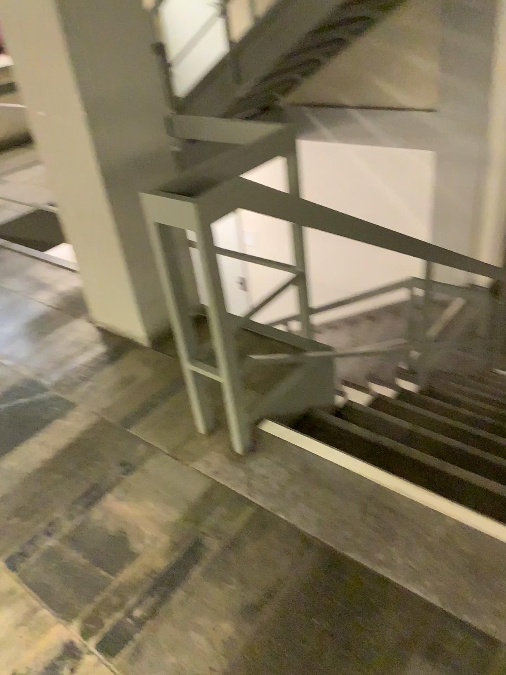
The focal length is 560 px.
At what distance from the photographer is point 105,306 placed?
257cm

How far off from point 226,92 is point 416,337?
284cm

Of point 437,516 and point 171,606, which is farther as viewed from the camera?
point 437,516

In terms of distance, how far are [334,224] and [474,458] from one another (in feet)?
3.44

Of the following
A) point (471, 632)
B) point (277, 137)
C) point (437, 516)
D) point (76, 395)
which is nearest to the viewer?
point (471, 632)

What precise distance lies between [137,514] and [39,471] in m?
0.45

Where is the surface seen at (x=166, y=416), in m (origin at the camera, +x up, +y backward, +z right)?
(-0.33, -2.11, -0.32)

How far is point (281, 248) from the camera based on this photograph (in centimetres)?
238

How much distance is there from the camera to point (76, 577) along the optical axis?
62.1 inches

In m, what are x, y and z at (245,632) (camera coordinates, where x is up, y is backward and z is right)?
(-0.75, -1.39, -0.02)

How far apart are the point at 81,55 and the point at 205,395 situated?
1.26 m

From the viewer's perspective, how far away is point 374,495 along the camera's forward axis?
1702 mm

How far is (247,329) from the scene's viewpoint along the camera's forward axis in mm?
2186

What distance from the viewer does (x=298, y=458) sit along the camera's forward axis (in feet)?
6.12

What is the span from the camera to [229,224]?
2334 mm

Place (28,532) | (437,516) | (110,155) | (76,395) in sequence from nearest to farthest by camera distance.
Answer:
(437,516)
(28,532)
(110,155)
(76,395)

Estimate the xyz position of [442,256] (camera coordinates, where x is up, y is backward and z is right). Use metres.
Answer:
(0.40, -3.00, 1.02)

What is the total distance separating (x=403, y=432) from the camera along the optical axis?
2387 millimetres

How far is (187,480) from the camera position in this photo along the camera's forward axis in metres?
1.83

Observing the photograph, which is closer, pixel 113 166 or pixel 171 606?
pixel 171 606

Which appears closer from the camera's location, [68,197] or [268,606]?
[268,606]

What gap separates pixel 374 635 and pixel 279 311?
56.1 inches

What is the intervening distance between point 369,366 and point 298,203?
1165 millimetres
